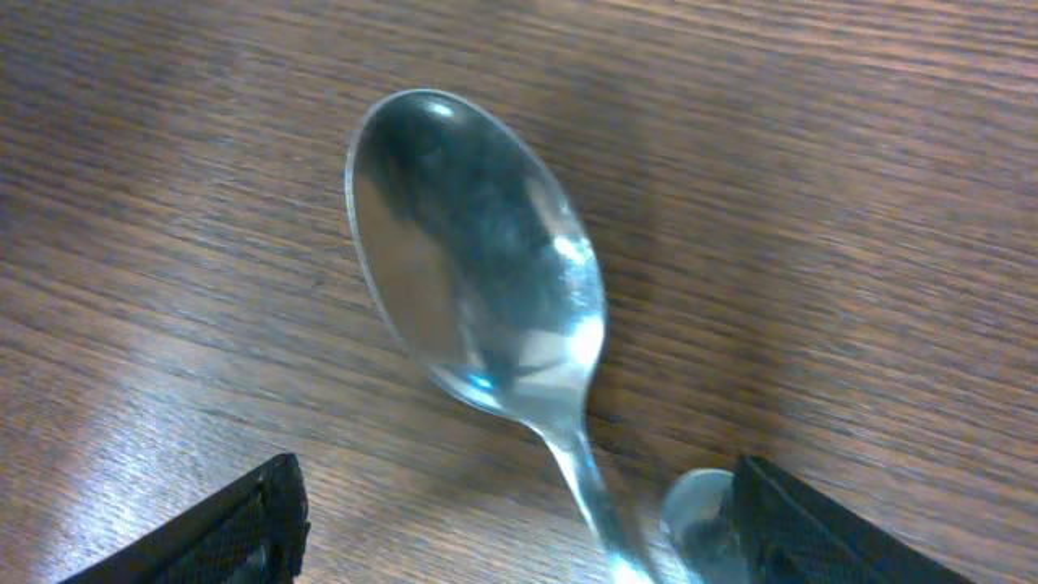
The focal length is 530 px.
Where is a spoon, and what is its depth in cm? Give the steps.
Pixel: (471, 237)
Edges: (435, 381), (603, 297)
Span in pixels = sqrt((603 - 435)^2 + (381 - 297)^2) = 188 px
Actual span: about 3.7 cm
Distance = focal length * actual span / span in pixels = 530 * 3.7 / 188 = 10.4 cm
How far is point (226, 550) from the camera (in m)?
0.071
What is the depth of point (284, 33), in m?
0.117
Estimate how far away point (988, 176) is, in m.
0.102
